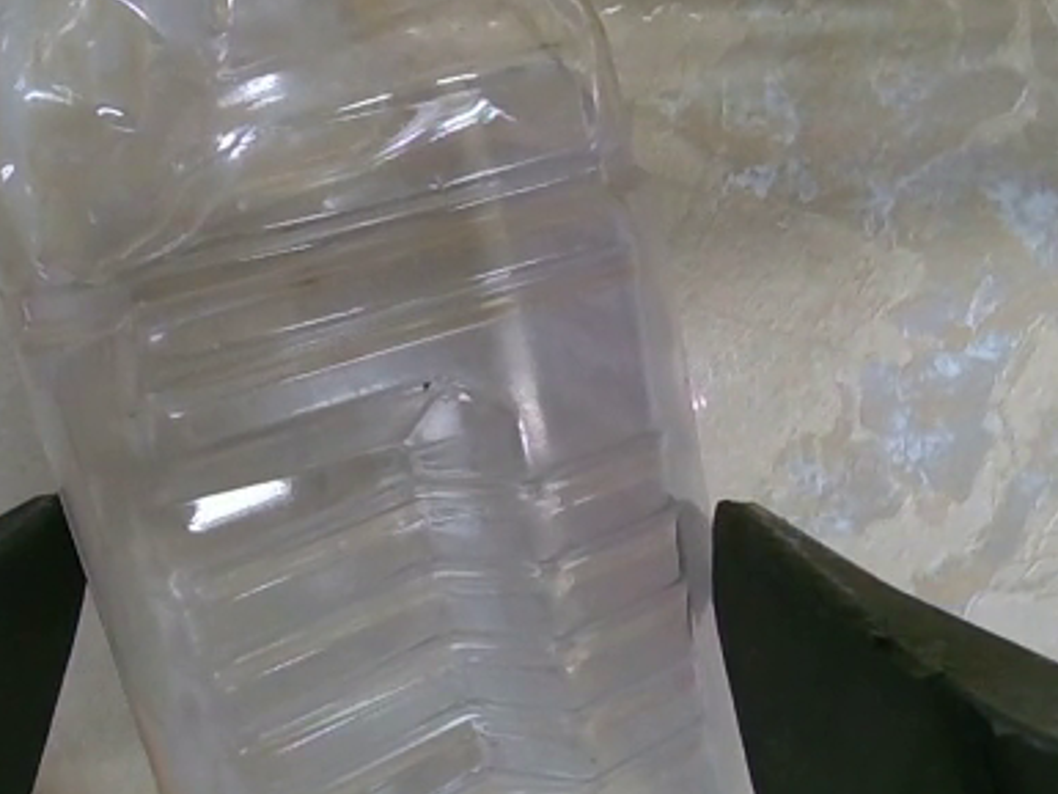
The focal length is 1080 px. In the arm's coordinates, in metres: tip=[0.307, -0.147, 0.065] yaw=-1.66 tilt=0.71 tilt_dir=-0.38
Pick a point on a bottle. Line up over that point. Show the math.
Bottle: pixel (355, 366)
Spot straight below the gripper: (390, 517)
Error right in the image ~ -0.004 m
Error up in the image ~ 0.022 m
Image right, in the arm's axes = (cos(yaw), sin(yaw)) = (cos(-1.66), sin(-1.66)) = (-0.089, -0.996)
Image up, in the arm's axes = (-sin(yaw), cos(yaw)) = (0.996, -0.089)
Move = error right * image right + error up * image up = -0.004 * (-0.089, -0.996) + 0.022 * (0.996, -0.089) = (0.022, 0.002) m
New position = tip + move = (0.307, -0.147) + (0.022, 0.002) = (0.329, -0.145) m
Distance to move = sqrt(0.022**2 + 0.002**2) = 0.022 m
Lined up before moving (within 0.02 m)? 0.022 >= 0.02, so no
